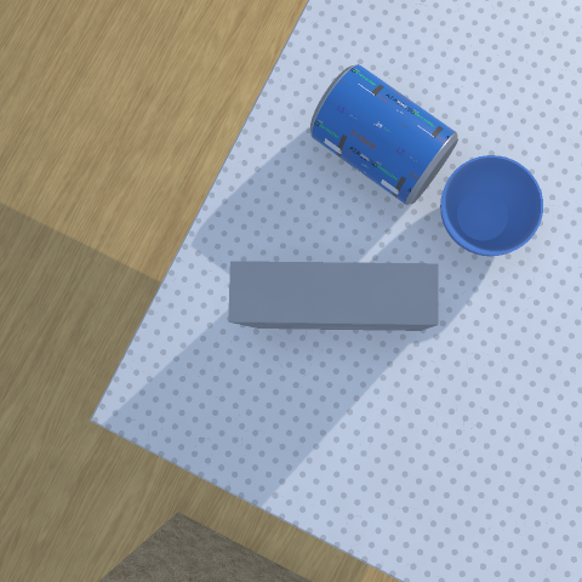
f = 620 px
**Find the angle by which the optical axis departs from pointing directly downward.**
9°

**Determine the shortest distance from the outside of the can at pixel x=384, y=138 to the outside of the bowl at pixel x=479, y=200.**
0.5 in

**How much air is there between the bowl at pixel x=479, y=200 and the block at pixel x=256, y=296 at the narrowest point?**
1.6 in

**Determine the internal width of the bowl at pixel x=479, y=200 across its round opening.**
3.2 in

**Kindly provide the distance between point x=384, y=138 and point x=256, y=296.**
6.7 in

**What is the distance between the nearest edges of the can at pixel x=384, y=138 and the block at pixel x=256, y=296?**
2.5 in

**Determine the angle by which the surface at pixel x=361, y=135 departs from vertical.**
58°

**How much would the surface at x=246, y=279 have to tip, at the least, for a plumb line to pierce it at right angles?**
0°

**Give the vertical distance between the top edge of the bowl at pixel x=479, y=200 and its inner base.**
1.6 in

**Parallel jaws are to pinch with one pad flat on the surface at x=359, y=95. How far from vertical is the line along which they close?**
8°

